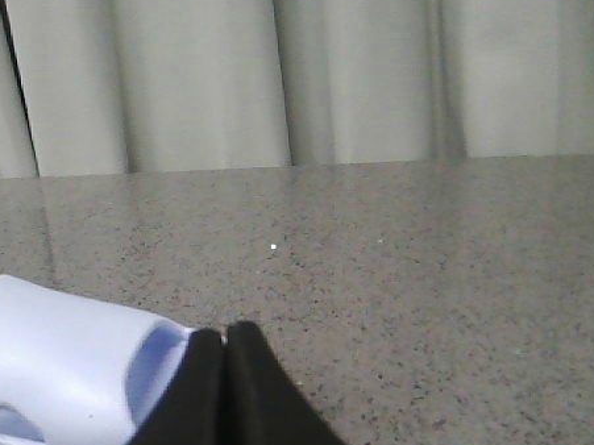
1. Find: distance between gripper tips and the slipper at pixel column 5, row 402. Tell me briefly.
Right now, the slipper at pixel column 5, row 402 is 0.145 meters from the gripper tips.
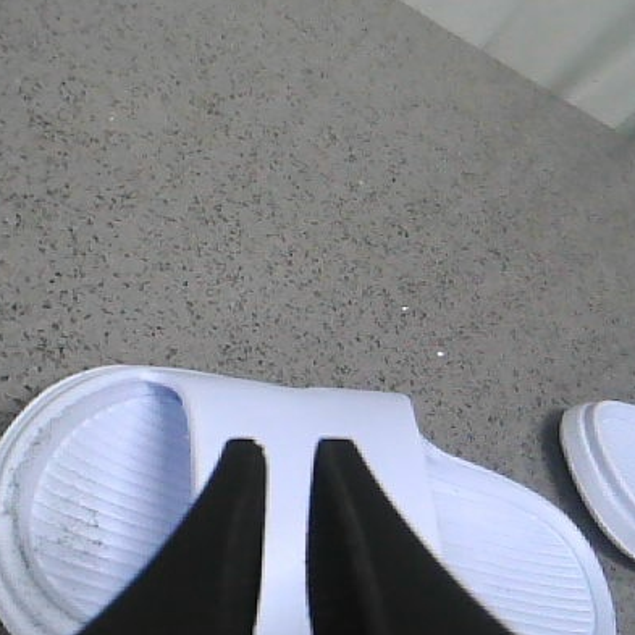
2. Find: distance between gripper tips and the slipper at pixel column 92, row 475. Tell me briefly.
Right now, the slipper at pixel column 92, row 475 is 0.129 meters from the gripper tips.
